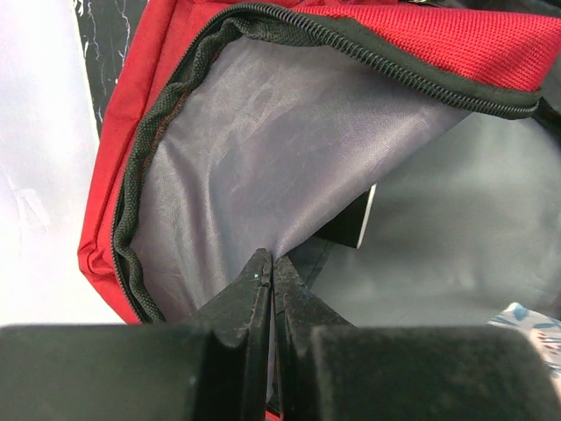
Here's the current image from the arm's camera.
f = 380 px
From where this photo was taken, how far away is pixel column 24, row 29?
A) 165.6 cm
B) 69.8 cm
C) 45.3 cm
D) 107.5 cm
C
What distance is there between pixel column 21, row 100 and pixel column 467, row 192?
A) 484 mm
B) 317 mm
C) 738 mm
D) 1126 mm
A
